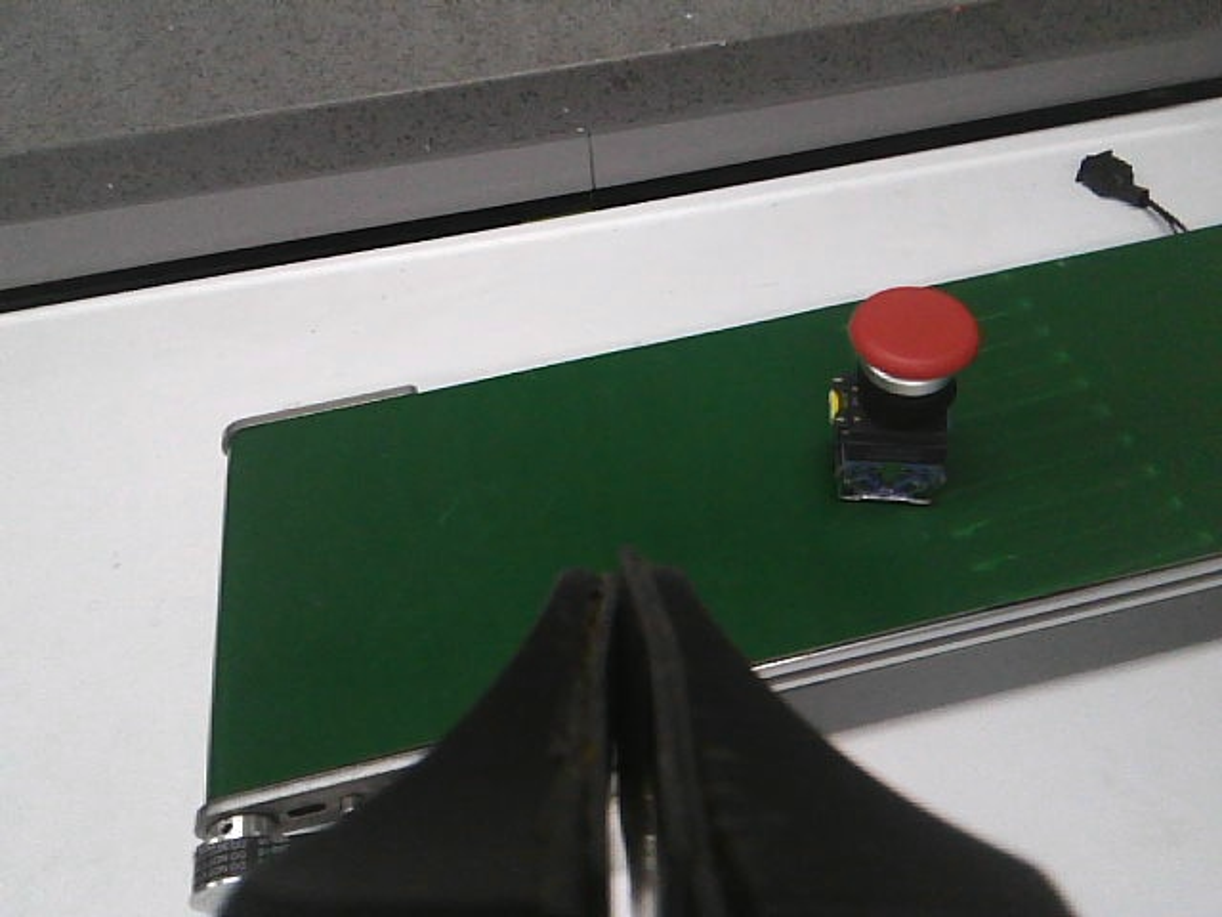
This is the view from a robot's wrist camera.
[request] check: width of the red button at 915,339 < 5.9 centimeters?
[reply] Yes.
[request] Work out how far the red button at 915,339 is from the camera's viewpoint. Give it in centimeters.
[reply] 28.8
